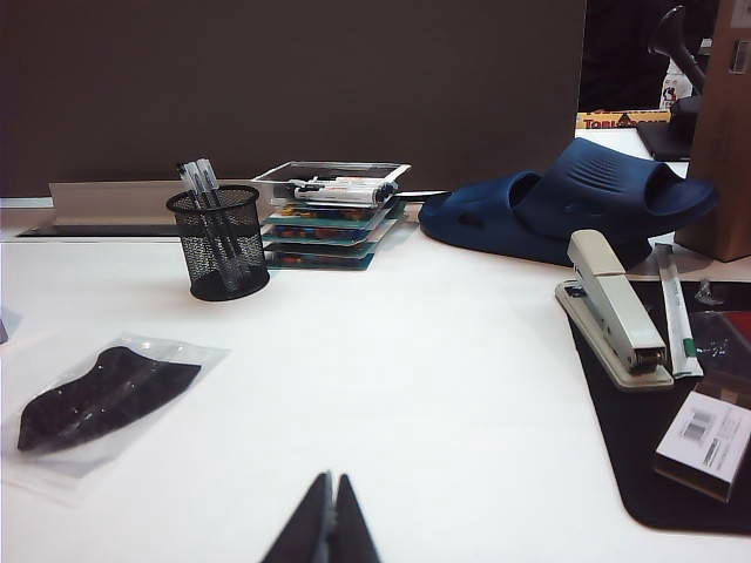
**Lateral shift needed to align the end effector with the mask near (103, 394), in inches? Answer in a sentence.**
With respect to the gripper tips, the lateral displacement of the mask near (103, 394) is 8.3 inches to the left.

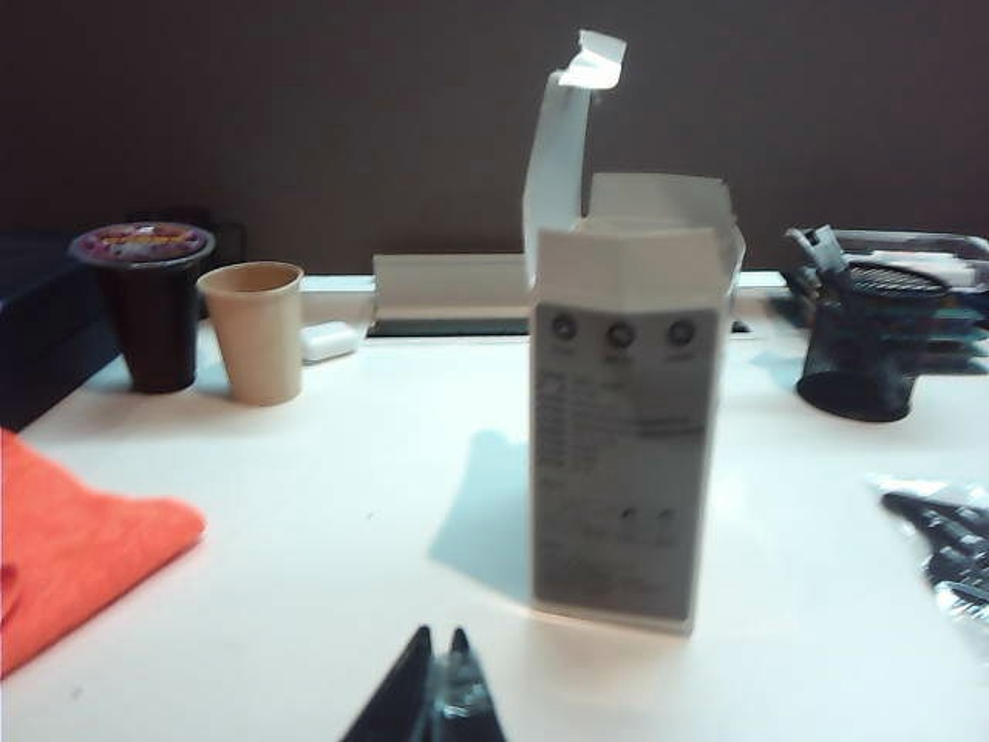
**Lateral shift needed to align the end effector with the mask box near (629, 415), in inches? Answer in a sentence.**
With respect to the gripper tips, the lateral displacement of the mask box near (629, 415) is 2.2 inches to the right.

